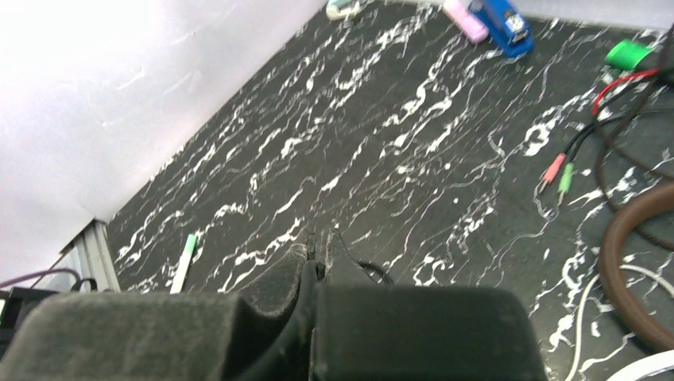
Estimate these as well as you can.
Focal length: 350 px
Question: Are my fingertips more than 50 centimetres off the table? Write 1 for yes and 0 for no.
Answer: 0

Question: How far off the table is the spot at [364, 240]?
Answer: 0.0 centimetres

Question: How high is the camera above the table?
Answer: 34.7 centimetres

